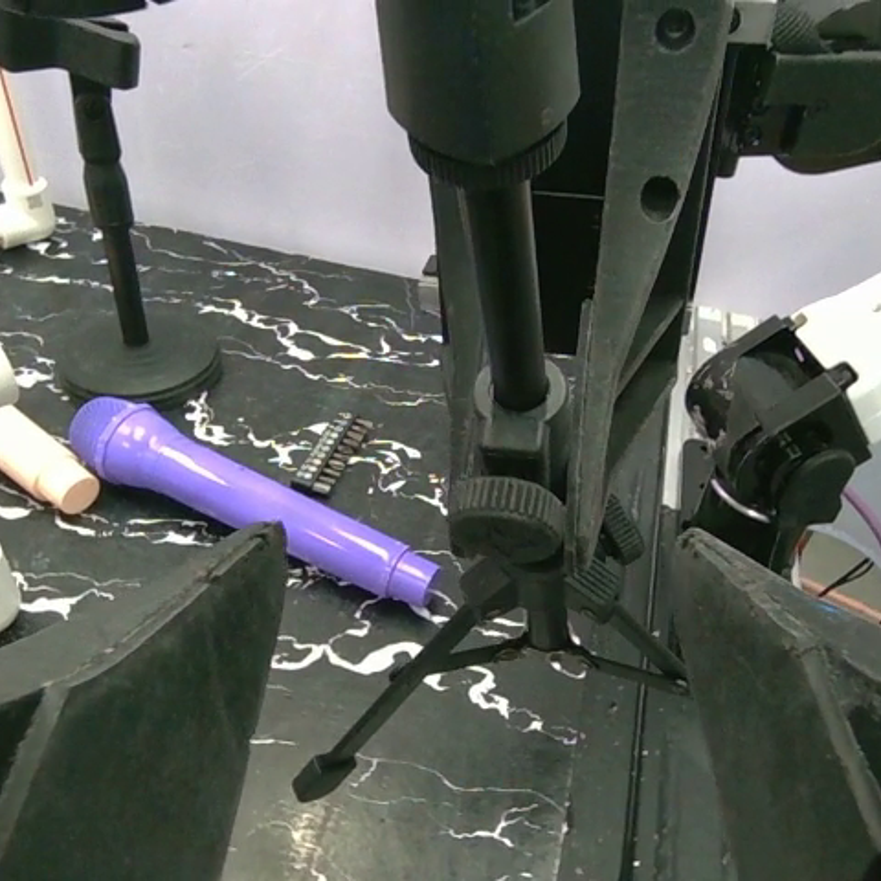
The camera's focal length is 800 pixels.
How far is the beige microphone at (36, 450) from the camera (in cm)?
43.4
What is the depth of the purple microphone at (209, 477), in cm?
46.6
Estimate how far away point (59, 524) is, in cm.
45.0
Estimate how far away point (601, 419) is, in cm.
17.0
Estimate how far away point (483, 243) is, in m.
0.115
